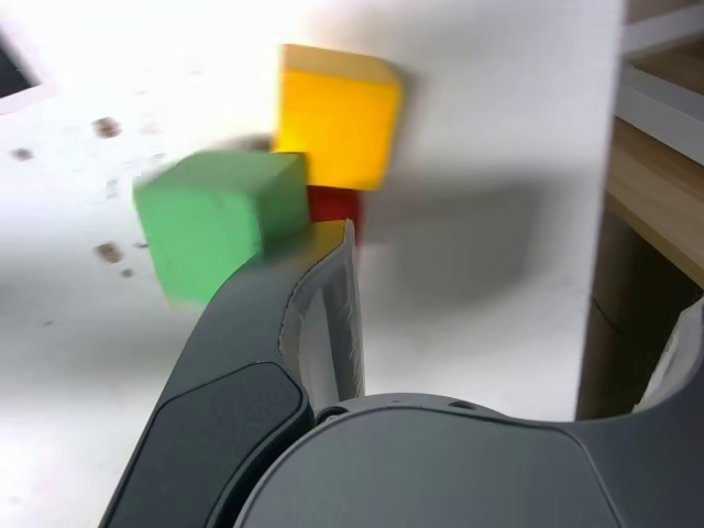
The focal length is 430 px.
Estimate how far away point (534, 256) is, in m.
0.248
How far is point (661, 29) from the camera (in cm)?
81.1
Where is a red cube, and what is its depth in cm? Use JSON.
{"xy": [333, 206], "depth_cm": 16.8}
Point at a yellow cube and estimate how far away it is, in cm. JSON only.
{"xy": [336, 114], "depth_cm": 14.5}
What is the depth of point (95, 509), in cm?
37.1
